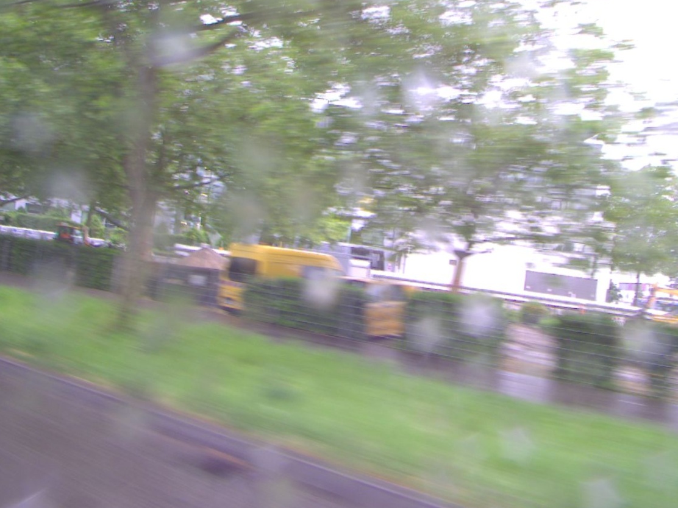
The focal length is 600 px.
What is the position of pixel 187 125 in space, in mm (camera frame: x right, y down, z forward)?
(-4811, -3950, 20181)

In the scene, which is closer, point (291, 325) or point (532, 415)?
point (532, 415)

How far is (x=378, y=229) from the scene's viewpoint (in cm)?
2148

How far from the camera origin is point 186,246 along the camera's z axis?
60.5 metres

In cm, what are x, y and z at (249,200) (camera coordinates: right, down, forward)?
(-312, -178, 2167)

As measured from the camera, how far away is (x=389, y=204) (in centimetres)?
2114

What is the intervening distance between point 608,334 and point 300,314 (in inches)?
325

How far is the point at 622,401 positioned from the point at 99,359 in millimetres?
8713

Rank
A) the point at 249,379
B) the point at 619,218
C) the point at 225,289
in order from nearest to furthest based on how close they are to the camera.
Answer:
the point at 249,379, the point at 619,218, the point at 225,289

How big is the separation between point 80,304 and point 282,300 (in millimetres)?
5636

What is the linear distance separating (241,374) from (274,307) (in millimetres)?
9773

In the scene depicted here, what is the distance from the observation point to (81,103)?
20358 mm

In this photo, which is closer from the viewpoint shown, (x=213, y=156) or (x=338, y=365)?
(x=338, y=365)

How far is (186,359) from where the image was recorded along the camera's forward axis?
27.3ft

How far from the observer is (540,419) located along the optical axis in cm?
721

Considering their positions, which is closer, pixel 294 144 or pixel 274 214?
pixel 294 144

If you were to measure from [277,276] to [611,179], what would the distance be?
9.59m

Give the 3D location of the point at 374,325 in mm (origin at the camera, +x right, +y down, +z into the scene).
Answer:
(1130, 2158, 18703)

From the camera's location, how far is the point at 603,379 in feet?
38.7

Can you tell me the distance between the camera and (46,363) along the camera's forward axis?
7103 mm

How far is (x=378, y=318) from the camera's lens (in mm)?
18832

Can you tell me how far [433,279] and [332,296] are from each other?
146 feet

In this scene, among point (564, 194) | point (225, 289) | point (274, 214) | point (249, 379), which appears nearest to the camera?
point (249, 379)
